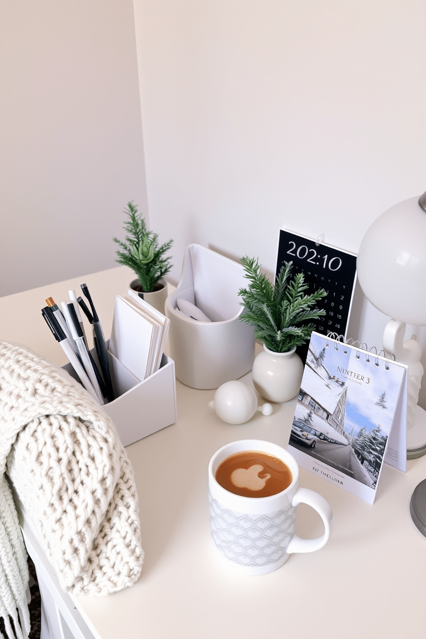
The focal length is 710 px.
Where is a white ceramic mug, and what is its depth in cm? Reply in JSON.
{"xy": [261, 516], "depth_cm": 63.6}
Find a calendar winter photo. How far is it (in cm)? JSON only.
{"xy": [350, 415], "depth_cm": 72.3}
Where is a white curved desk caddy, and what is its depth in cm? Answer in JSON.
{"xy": [213, 337], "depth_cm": 85.1}
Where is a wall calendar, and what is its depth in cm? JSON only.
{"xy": [321, 276], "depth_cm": 85.9}
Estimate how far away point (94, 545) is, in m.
0.648
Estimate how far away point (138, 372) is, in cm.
80.7
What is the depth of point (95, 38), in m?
1.147
